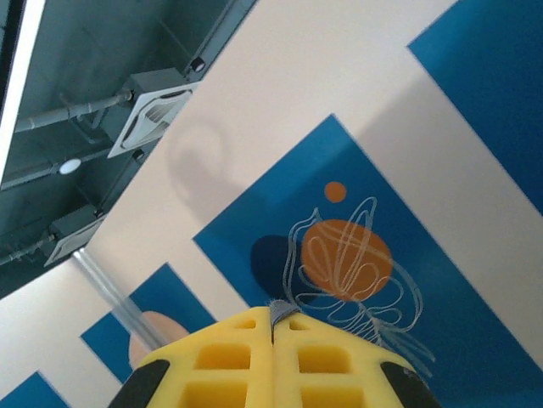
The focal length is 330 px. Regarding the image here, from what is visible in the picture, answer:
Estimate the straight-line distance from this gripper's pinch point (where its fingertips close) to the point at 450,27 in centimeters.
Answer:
42.2

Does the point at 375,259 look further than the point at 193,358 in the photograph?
Yes

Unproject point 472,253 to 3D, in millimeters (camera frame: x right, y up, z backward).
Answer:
(287, -70, -469)

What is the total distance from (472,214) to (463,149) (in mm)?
92

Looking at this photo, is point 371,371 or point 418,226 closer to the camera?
point 371,371

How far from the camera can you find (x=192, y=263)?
2.486ft

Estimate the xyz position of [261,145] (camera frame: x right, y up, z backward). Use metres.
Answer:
(-0.013, 0.096, -0.553)

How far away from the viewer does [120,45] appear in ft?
10.464

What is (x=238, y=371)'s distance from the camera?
6.2cm

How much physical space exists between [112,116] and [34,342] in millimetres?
2772

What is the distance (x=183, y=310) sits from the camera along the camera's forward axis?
2.788 feet

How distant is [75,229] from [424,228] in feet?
16.676

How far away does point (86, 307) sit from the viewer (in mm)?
892

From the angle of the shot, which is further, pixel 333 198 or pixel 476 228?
pixel 333 198

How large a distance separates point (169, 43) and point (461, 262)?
11.904ft

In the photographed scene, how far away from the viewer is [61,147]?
131.70 inches

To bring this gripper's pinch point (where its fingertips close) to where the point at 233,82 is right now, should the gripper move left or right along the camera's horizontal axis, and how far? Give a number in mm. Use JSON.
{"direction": "left", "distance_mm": 59}

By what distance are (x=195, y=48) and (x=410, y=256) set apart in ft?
11.236

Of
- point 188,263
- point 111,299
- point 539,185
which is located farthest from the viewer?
point 111,299

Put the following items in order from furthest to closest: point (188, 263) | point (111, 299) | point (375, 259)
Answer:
1. point (111, 299)
2. point (188, 263)
3. point (375, 259)

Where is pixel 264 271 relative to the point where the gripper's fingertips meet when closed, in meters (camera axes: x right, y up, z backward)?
(-0.012, -0.101, -0.572)

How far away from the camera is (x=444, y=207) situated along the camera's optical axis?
1.512 feet

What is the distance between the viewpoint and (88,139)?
320.4cm

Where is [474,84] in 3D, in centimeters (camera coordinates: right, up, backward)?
(24.1, 14.1, -38.9)

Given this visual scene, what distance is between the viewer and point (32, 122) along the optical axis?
90.73 inches

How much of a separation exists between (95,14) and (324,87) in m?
3.122

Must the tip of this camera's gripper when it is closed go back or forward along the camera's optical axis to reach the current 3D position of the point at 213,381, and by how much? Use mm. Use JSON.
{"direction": "back", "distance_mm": 33}
